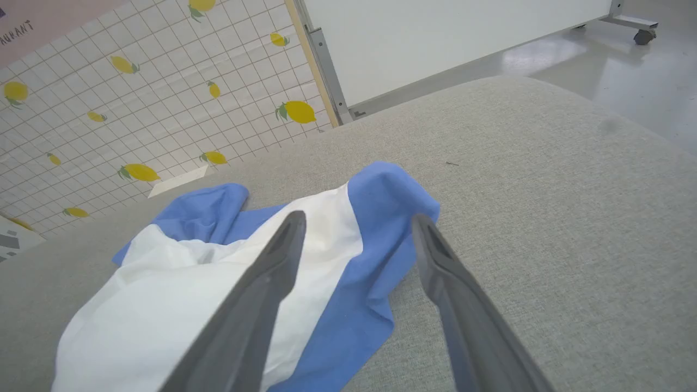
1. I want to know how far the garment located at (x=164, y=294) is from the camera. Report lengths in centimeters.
Close to 16.4 centimeters.
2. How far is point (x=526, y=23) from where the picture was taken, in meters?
1.006 meters from the camera.
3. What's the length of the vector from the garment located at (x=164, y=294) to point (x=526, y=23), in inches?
Looks like 53.9 inches.
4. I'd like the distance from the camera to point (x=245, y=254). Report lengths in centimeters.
That's 20.2 centimeters.
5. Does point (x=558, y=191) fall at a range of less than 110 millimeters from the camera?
no
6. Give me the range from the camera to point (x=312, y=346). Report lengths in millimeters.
165 millimeters or so.
